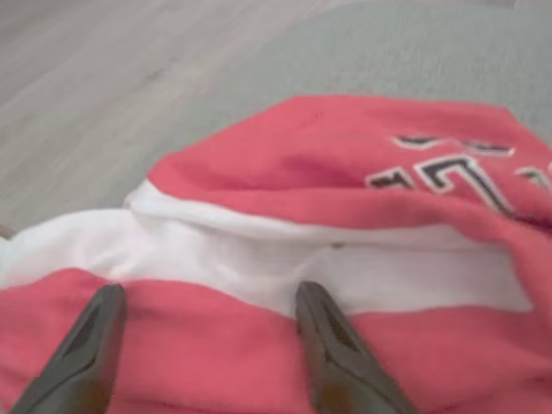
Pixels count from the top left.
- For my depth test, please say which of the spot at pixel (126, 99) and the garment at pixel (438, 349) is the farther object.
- The spot at pixel (126, 99) is the more distant one.
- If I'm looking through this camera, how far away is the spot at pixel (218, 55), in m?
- The spot at pixel (218, 55) sits about 1.059 m away.
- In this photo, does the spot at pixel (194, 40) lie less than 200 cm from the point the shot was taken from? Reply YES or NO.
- YES
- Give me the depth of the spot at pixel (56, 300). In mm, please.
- It's about 100 mm away.
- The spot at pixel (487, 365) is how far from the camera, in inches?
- It's roughly 3.6 in from the lens.
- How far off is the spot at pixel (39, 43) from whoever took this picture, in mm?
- Roughly 1129 mm from the viewpoint.
